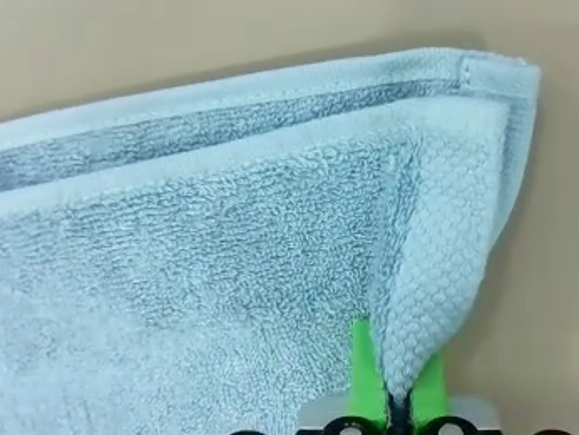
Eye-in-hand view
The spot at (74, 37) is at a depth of 15.5 centimeters.
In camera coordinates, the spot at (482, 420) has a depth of 10.3 centimeters.
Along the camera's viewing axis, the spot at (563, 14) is 12.7 centimeters out.
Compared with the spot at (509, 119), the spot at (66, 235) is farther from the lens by 3.3 centimeters.
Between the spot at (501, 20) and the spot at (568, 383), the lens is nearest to the spot at (501, 20).
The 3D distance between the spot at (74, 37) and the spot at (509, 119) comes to 11.5 centimeters.
